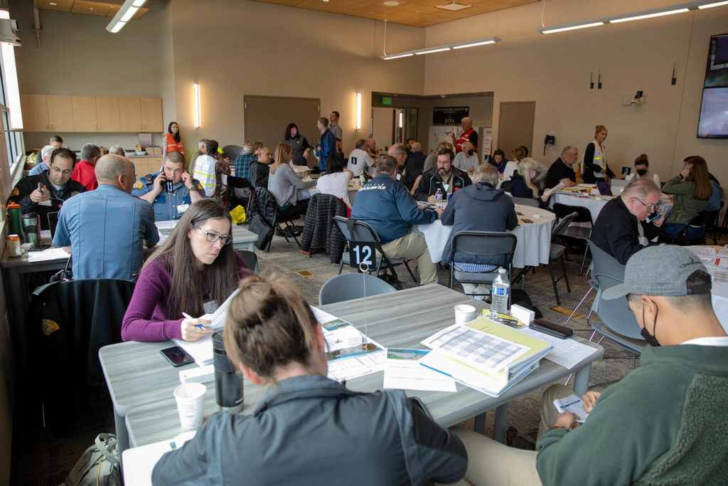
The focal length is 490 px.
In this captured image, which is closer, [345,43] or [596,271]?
[596,271]

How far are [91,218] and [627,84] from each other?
9.73 m

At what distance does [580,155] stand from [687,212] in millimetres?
4360

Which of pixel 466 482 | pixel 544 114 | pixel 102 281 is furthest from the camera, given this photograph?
pixel 544 114

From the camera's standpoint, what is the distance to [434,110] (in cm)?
1439

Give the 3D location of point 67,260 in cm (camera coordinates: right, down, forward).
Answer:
(-198, 12, 330)

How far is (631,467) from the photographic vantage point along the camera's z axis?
1112 mm

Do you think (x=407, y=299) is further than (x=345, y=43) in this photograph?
No

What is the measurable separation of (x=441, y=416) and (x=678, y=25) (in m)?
9.82

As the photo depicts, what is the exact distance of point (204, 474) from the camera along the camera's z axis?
0.99 m

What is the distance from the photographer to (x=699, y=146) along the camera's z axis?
338 inches

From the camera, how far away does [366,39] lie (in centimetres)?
1237

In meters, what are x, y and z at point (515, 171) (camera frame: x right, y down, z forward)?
(2.04, -0.96, 6.64)

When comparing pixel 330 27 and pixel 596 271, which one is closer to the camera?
pixel 596 271

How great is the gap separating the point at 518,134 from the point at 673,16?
3.67 m

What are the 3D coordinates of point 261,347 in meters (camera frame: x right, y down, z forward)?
(-0.22, 0.22, 1.06)

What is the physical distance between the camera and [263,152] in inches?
298

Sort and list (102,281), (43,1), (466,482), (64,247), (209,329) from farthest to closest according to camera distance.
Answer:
(43,1), (64,247), (102,281), (209,329), (466,482)

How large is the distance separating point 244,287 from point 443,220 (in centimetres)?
364

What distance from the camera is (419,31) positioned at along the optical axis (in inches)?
521

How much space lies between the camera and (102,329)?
2.48 metres

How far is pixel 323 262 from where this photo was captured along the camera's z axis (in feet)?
20.2

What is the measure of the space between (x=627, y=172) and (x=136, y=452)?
913 cm
